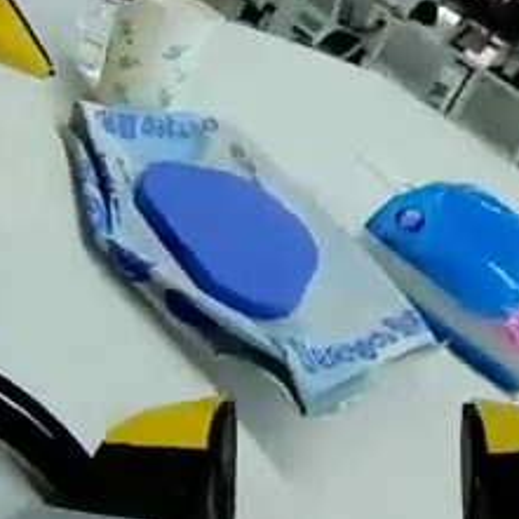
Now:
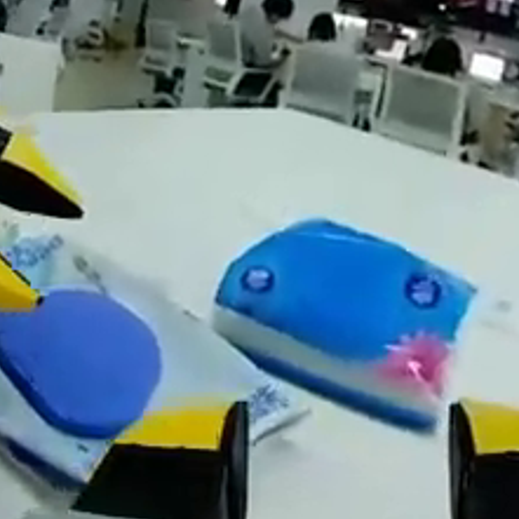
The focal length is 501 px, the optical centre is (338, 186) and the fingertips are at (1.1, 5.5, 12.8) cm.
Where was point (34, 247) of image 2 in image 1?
[186, 122]
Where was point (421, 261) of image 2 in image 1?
out of view
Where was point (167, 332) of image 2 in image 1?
[324, 238]
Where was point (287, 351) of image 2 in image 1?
[422, 288]
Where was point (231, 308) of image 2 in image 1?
[377, 237]
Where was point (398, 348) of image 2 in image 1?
[514, 314]
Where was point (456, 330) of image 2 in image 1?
out of view
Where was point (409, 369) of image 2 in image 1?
[515, 336]
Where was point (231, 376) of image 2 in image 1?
[378, 293]
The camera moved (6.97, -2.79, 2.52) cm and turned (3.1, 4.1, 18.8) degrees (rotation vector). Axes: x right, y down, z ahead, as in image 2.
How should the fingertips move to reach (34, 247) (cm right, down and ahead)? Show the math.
Same point in image 1: (186, 122)
Lens distortion: too large to triangulate
Estimated depth ≈ 27.0 cm
Right of the camera ≈ -19.1 cm
Down from the camera ≈ 3.9 cm
From the fingertips = (right, down, depth) − fingertips = (-19.1, 3.9, 27.0) − (1.1, 5.5, 12.8) = (-20.2, -1.6, 14.2) cm
Between the fingers? no
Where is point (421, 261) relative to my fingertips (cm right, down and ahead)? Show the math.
Same point in image 1: out of view, so can't triangulate
Estimated depth ≈ 25.8 cm
Right of the camera ≈ 4.4 cm
Down from the camera ≈ 4.0 cm
From the fingertips = (right, down, depth) − fingertips = (4.4, 4.0, 25.8) − (1.1, 5.5, 12.8) = (3.3, -1.5, 13.0) cm
Between the fingers? no
